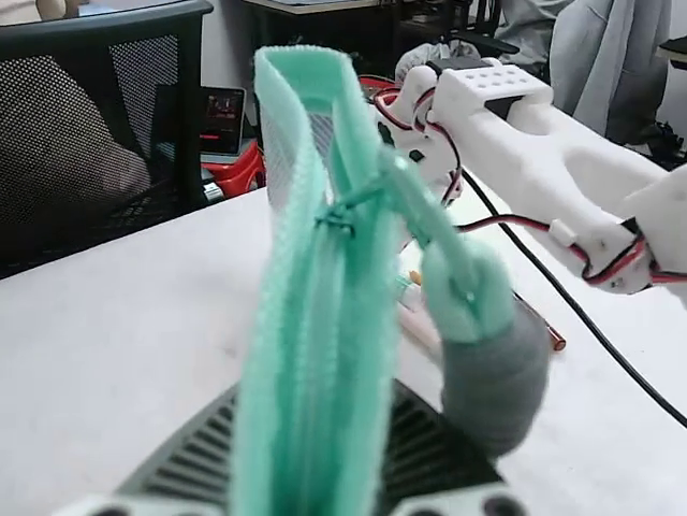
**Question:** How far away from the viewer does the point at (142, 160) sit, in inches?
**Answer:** From the lens, the point at (142, 160) is about 28.4 in away.

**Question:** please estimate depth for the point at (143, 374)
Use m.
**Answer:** The camera is separated from the point at (143, 374) by 0.360 m.

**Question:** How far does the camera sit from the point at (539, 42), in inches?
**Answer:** The distance between the lens and the point at (539, 42) is 62.6 in.

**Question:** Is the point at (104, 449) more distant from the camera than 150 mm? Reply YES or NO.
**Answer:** YES

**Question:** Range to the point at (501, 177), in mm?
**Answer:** Looking through the camera, the point at (501, 177) is about 253 mm away.

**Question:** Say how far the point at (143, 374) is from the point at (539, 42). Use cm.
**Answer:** The Euclidean distance from the point at (143, 374) to the point at (539, 42) measures 165.9 cm.

